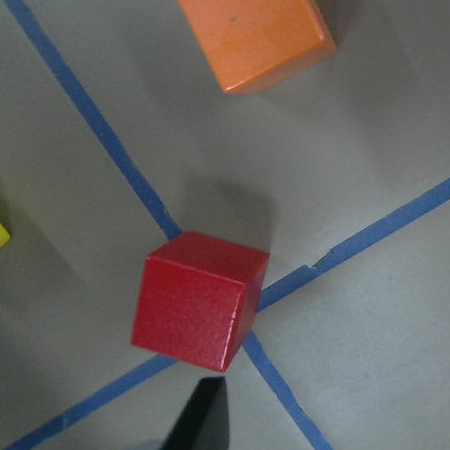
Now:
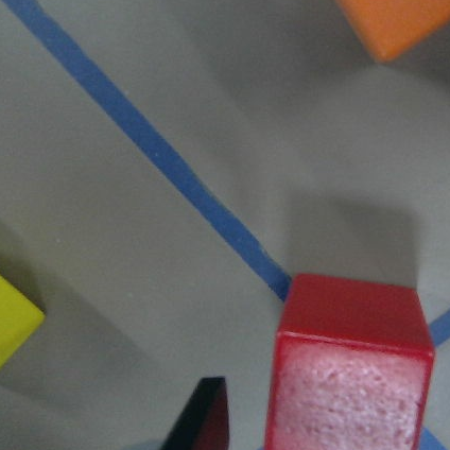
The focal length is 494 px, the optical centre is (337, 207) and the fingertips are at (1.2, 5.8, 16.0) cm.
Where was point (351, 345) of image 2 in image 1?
[192, 272]
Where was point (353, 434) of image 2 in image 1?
[190, 335]
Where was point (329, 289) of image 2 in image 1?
[202, 241]
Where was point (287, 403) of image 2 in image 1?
[147, 307]
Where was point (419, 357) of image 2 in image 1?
[237, 285]
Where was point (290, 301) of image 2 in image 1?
[167, 244]
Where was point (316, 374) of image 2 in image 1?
[168, 289]
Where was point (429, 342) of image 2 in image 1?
[248, 279]
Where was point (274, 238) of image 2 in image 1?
[174, 204]
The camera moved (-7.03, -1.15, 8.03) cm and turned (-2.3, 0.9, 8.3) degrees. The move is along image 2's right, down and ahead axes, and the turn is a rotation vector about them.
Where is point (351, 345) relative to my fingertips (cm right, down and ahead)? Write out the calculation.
In image 1: (192, 272)
Lens distortion: small
Corrected for the turn = (192, 272) rotated by (2.3, -0.9, -8.3) degrees = (194, 273)
Shift in x = 194 - 351 = -157 px
Pixels from centre = 194 - 337 = -143 px
Depth = (focal length * move right - pixels from centre * move ahead) / shift = (494 * (-7.03) - (-143) * 8.03) / (-157) = (-3472.82 - (-1148.29)) / (-157) = -2324.53 / (-157) = 14.8 cm
Right of the camera = (x - centre x) * depth / focal length = (351 - 337) * 14.8 / 494 = 0.4 cm
Down from the camera = (y - centre y) * depth / focal length = (345 - 207) * 14.8 / 494 = 4.1 cm
Offset = (right, down, depth) - fingertips = (0.4, 4.1, 14.8) - (1.2, 5.8, 16.0) = (-0.8, -1.7, -1.2) cm
If I closed now, would that point be between the fingertips? maybe
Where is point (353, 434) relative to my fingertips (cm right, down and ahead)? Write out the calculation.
In image 1: (190, 335)
Lens distortion: small
Corrected for the turn = (190, 335) rotated by (2.3, -0.9, -8.3) degrees = (202, 335)
Shift in x = 202 - 353 = -151 px
Pixels from centre = 202 - 337 = -135 px
Depth = (focal length * move right - pixels from centre * move ahead) / shift = (494 * (-7.03) - (-135) * 8.03) / (-151) = (-3472.82 - (-1084.05)) / (-151) = -2388.77 / (-151) = 15.8 cm
Right of the camera = (x - centre x) * depth / focal length = (353 - 337) * 15.8 / 494 = 0.5 cm
Down from the camera = (y - centre y) * depth / focal length = (434 - 207) * 15.8 / 494 = 7.3 cm
Offset = (right, down, depth) - fingertips = (0.5, 7.3, 15.8) - (1.2, 5.8, 16.0) = (-0.7, 1.5, -0.2) cm
If I closed now, would that point be between the fingertips? maybe
